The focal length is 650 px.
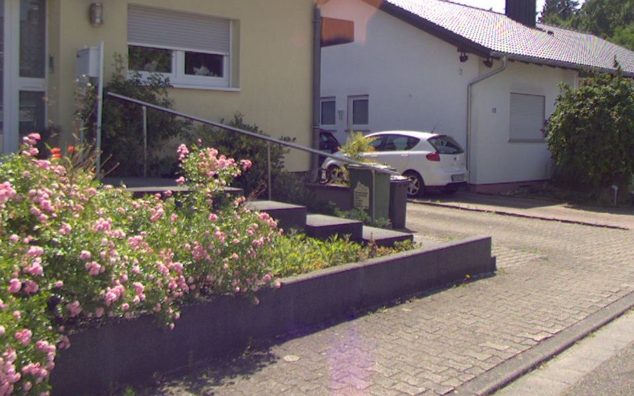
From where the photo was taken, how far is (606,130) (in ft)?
48.7

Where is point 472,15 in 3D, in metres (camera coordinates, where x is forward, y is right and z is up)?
(21.58, 5.18, 5.87)

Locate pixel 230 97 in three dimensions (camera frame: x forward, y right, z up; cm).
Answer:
(899, -121, 136)

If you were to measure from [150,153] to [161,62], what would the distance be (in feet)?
4.04

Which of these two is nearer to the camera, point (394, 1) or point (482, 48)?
point (482, 48)

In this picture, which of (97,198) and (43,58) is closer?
(97,198)

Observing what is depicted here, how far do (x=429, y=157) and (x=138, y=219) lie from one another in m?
11.7

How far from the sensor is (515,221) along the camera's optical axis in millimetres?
12081

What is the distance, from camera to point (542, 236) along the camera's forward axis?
10.4 metres

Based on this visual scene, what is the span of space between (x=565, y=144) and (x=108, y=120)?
11.6 meters

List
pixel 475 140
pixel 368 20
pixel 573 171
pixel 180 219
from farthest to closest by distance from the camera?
pixel 368 20, pixel 573 171, pixel 475 140, pixel 180 219

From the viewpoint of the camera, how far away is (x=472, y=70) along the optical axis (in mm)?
17255

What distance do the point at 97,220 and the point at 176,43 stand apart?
4.82m

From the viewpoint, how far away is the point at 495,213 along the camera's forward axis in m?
13.2

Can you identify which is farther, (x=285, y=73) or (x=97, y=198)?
(x=285, y=73)

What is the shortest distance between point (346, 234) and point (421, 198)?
9.49 meters

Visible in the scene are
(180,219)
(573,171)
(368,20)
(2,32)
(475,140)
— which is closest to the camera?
(180,219)

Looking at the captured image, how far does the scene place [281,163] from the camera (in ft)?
31.8

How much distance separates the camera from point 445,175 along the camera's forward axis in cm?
1568

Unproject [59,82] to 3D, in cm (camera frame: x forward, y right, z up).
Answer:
(740, -297, 128)

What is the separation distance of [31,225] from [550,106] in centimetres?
1823

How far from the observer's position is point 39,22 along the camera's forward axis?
24.8ft

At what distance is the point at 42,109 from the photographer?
25.1 feet
